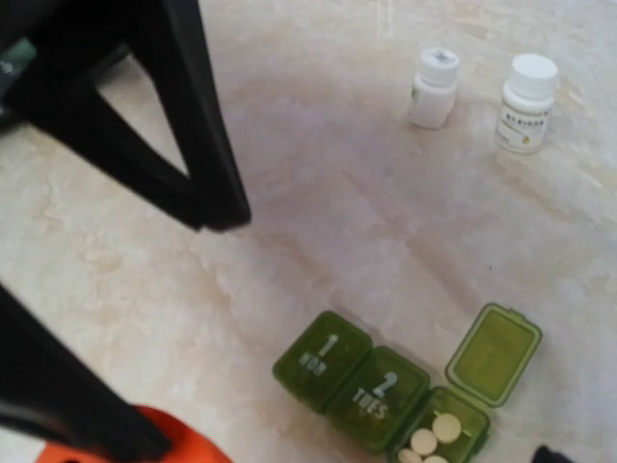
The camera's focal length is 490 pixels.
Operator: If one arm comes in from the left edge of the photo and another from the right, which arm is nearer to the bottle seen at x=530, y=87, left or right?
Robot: Right
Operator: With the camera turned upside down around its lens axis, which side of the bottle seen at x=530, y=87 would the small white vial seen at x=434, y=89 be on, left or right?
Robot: Right
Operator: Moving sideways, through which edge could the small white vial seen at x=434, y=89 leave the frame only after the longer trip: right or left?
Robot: Left
